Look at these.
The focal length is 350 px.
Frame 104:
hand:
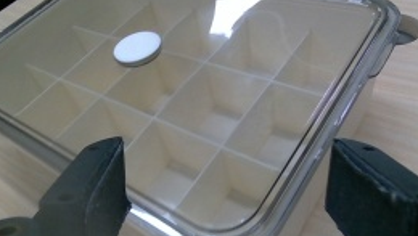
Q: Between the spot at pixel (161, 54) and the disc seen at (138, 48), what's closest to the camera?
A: The disc seen at (138, 48)
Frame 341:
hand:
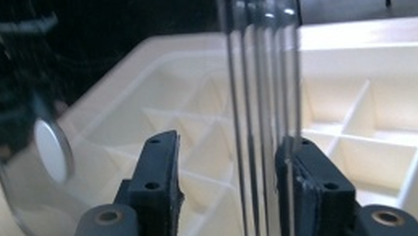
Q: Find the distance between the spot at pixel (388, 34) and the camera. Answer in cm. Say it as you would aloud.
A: Forty centimetres
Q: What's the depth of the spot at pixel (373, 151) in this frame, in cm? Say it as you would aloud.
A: Twenty-three centimetres
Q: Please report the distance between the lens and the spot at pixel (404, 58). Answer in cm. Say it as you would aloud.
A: Twenty-five centimetres
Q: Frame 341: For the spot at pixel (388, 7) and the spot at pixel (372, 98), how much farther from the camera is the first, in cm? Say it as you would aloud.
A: One hundred thirty-eight centimetres
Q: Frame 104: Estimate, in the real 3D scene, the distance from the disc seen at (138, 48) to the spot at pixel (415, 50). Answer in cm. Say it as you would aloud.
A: Twenty-three centimetres
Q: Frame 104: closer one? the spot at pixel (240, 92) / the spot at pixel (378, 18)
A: The spot at pixel (378, 18)
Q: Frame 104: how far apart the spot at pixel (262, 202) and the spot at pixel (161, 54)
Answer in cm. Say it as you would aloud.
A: Eighteen centimetres
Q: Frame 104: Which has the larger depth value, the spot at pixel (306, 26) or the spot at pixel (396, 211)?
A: The spot at pixel (306, 26)
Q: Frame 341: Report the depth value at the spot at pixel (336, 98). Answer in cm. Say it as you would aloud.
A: Thirty centimetres
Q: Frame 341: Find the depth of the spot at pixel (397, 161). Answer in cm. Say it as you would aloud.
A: Twenty-three centimetres
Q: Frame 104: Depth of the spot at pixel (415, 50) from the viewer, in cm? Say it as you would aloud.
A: Thirty-one centimetres
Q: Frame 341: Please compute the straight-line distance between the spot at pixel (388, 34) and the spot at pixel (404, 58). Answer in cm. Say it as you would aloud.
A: Seventeen centimetres
